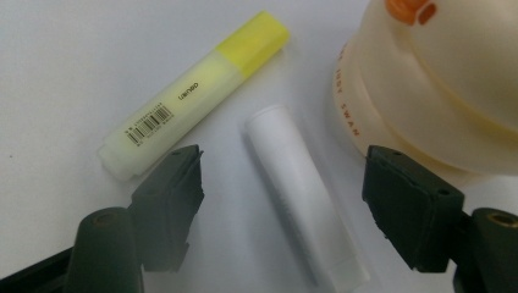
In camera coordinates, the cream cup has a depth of 8 cm.
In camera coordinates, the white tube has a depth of 12 cm.
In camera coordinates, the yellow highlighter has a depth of 14 cm.
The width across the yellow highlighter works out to 2 cm.
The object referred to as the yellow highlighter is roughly 12 cm long.
